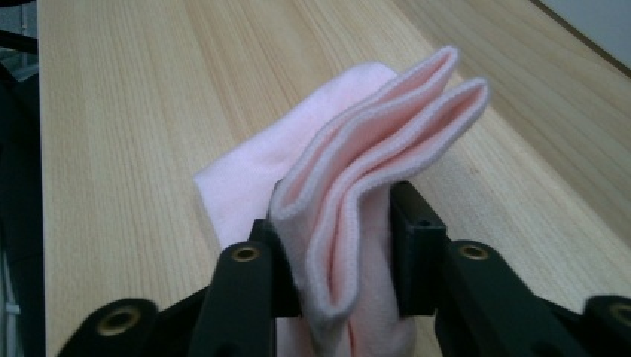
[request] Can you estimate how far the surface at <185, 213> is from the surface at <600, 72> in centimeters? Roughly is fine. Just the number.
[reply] 17
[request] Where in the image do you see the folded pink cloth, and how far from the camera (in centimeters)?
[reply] <356, 185>, 8 centimeters
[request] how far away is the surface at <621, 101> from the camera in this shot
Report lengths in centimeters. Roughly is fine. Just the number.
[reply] 12
